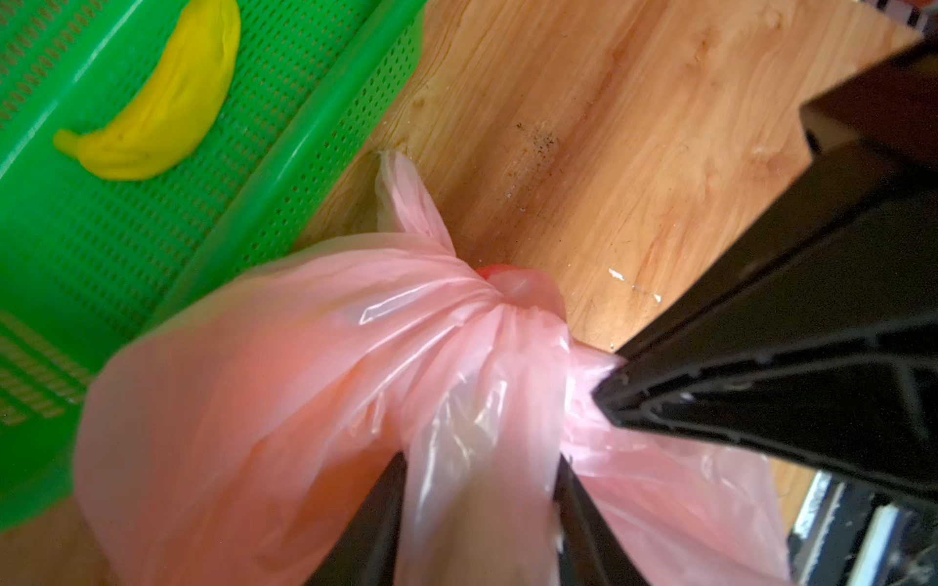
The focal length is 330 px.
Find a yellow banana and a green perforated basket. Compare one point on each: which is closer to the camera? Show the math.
Yellow banana: at (157, 111), depth ≈ 21.2 cm
Green perforated basket: at (304, 152), depth ≈ 17.1 cm
Comparison: 17.1 < 21.2
Closer: green perforated basket
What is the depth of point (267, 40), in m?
0.25
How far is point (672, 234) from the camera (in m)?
0.25
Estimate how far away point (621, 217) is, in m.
0.25
